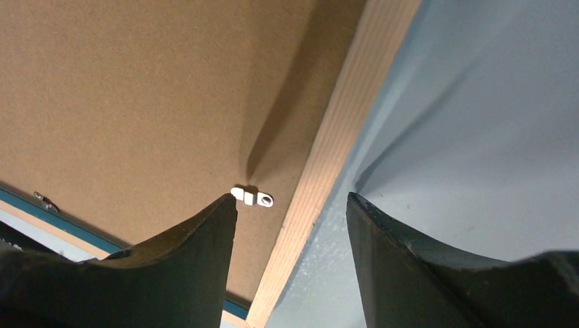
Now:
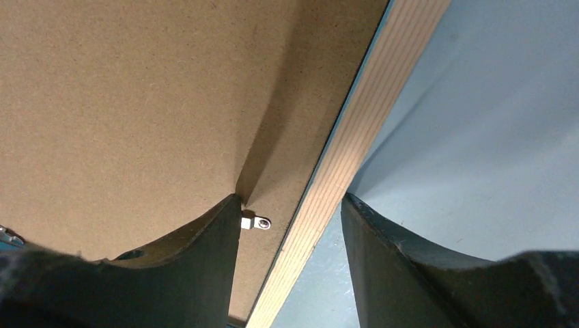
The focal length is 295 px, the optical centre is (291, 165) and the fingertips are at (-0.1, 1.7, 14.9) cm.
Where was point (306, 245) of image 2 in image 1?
[306, 222]
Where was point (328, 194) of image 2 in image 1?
[323, 180]
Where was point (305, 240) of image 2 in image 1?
[305, 217]
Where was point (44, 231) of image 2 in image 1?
[74, 200]
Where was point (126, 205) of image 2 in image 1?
[141, 177]
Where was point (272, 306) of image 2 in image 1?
[274, 287]
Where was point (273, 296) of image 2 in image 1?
[275, 275]
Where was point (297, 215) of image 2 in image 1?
[295, 196]
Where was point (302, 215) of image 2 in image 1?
[300, 196]
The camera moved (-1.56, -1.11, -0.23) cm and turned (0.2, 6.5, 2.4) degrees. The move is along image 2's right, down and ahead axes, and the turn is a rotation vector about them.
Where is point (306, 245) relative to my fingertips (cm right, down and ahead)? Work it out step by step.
Same point in image 1: (306, 222)
Lens distortion: small
With the camera's turn undone = (306, 222) rotated by (-0.2, -6.5, -2.4) degrees = (275, 223)
Shift in x = 275 − 306 = -31 px
Pixels from centre = 275 − 291 = -16 px
Depth = (focal length × move right − pixels from centre × move ahead) / shift = (295 × (-1.56) − (-16) × (-0.23)) / (-31) = (-460.2 − 3.68) / (-31) = -463.88 / (-31) = 15.0 cm
Right of the camera = (x − centre x) × depth / focal length = (306 − 291) × 15.0 / 295 = 0.8 cm
Down from the camera = (y − centre y) × depth / focal length = (245 − 165) × 15.0 / 295 = 4.1 cm
From the fingertips = (right, down, depth) − fingertips = (0.8, 4.1, 15.0) − (-0.1, 1.7, 14.9) = (0.9, 2.4, 0.1) cm
Would the fingertips close on that exact spot? maybe
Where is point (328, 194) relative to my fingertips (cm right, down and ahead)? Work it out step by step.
Same point in image 1: (323, 180)
Lens distortion: small
With the camera's turn undone = (323, 180) rotated by (-0.2, -6.5, -2.4) degrees = (290, 180)
Shift in x = 290 − 328 = -38 px
Pixels from centre = 290 − 291 = -1 px
Depth = (focal length × move right − pixels from centre × move ahead) / shift = (295 × (-1.56) − (-1) × (-0.23)) / (-38) = (-460.2 − 0.23) / (-38) = -460.43 / (-38) = 12.1 cm
Right of the camera = (x − centre x) × depth / focal length = (328 − 291) × 12.1 / 295 = 1.5 cm
Down from the camera = (y − centre y) × depth / focal length = (194 − 165) × 12.1 / 295 = 1.2 cm
From the fingertips = (right, down, depth) − fingertips = (1.5, 1.2, 12.1) − (-0.1, 1.7, 14.9) = (1.6, -0.5, -2.8) cm
Would the fingertips close on that exact spot? no
